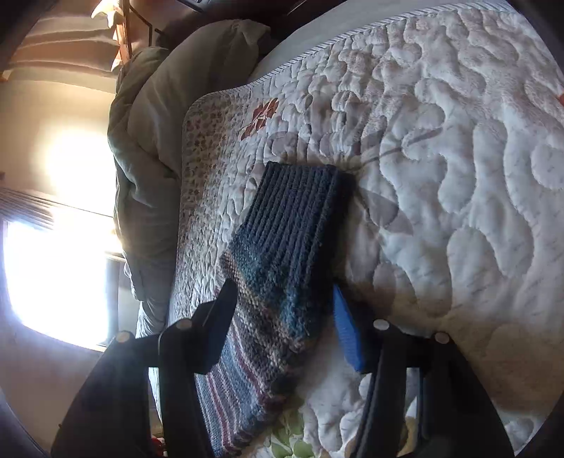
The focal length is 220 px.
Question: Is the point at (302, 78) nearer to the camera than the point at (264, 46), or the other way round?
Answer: the point at (302, 78)

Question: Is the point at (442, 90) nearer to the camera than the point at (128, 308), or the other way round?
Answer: the point at (442, 90)

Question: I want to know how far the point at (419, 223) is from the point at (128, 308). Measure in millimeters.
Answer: 2342 millimeters

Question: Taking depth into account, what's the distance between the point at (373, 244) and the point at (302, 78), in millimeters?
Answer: 163 millimeters

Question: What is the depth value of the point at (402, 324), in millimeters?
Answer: 73 millimeters

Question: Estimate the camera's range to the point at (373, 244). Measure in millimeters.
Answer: 87 millimeters

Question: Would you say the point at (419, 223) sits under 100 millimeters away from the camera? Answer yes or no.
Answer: yes

